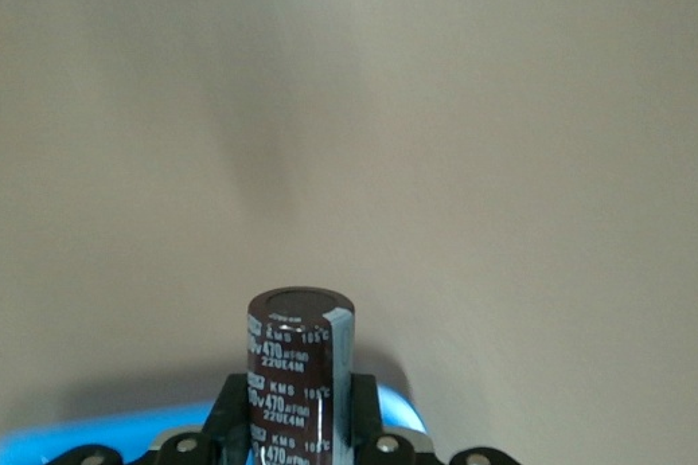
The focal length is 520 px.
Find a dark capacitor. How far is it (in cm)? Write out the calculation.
Location: (296, 401)
Opposite edges: (249, 405), (350, 406)
Size in the image = √((350 - 249)² + (406 - 405)²) = 101 px
True size ≈ 2.8 cm
Distance = focal length × true size / size in the image = 520 × 2.8 / 101 = 14.4 cm
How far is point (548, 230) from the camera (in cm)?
30.1
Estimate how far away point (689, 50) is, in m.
0.283
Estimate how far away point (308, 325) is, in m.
0.133
